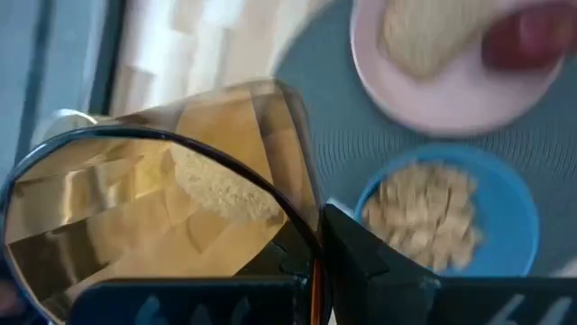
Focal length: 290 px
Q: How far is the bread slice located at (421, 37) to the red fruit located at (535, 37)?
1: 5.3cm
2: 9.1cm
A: 2
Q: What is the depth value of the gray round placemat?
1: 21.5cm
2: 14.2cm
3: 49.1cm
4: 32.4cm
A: 4
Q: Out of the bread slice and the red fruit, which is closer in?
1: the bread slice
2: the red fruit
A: 2
